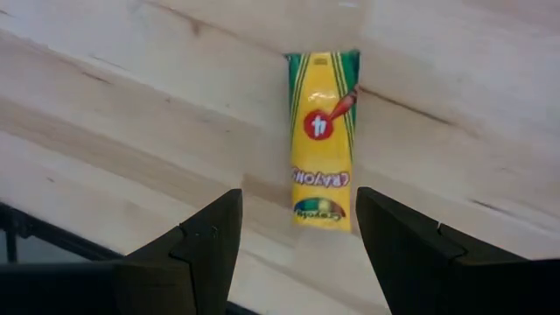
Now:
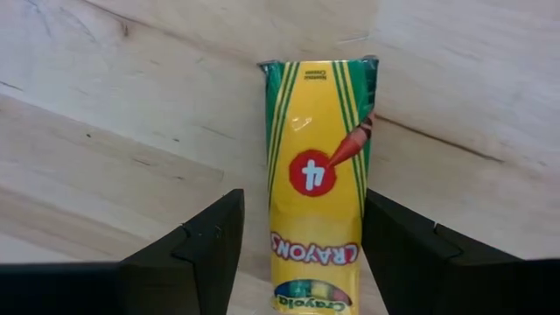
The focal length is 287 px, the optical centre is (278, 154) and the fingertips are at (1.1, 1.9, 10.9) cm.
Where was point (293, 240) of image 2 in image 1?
[306, 170]
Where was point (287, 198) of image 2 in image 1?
[302, 142]
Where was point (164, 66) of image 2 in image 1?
[221, 54]
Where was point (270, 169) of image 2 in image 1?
[291, 123]
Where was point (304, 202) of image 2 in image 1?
[313, 144]
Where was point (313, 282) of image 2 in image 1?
[320, 199]
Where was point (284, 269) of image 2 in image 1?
[301, 191]
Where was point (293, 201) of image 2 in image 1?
[306, 144]
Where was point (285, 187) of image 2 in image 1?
[301, 134]
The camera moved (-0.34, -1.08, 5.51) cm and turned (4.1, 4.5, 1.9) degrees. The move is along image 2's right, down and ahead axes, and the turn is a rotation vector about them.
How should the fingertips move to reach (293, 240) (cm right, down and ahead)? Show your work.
Same point in image 1: (306, 170)
Lens distortion: small
Without the rotation = (306, 170) rotated by (-4.1, -4.5, -1.9) degrees = (284, 190)
Parallax in y = 190 - 240 = -50 px
Pixels from centre = 190 - 154 = 36 px
Depth = (focal length * move down - pixels from centre * move ahead) / parallax = (287 * (-1.08) - 36 * 5.51) / (-50) = (-309.96 - 198.36) / (-50) = -508.32 / (-50) = 10.2 cm
Right of the camera = (x - centre x) * depth / focal length = (293 - 278) * 10.2 / 287 = 0.5 cm
Down from the camera = (y - centre y) * depth / focal length = (240 - 154) * 10.2 / 287 = 3.1 cm
From the fingertips = (right, down, depth) - fingertips = (0.5, 3.1, 10.2) - (1.1, 1.9, 10.9) = (-0.6, 1.2, -0.7) cm
Between the fingers? yes
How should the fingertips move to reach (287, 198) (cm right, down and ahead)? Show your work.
Same point in image 1: (302, 142)
Lens distortion: small
Without the rotation = (302, 142) rotated by (-4.1, -4.5, -1.9) degrees = (279, 162)
Parallax in y = 162 - 198 = -36 px
Pixels from centre = 162 - 154 = 8 px
Depth = (focal length * move down - pixels from centre * move ahead) / parallax = (287 * (-1.08) - 8 * 5.51) / (-36) = (-309.96 - 44.08) / (-36) = -354.04 / (-36) = 9.8 cm
Right of the camera = (x - centre x) * depth / focal length = (287 - 278) * 9.8 / 287 = 0.3 cm
Down from the camera = (y - centre y) * depth / focal length = (198 - 154) * 9.8 / 287 = 1.5 cm
From the fingertips = (right, down, depth) - fingertips = (0.3, 1.5, 9.8) - (1.1, 1.9, 10.9) = (-0.8, -0.4, -1.1) cm
Between the fingers? yes
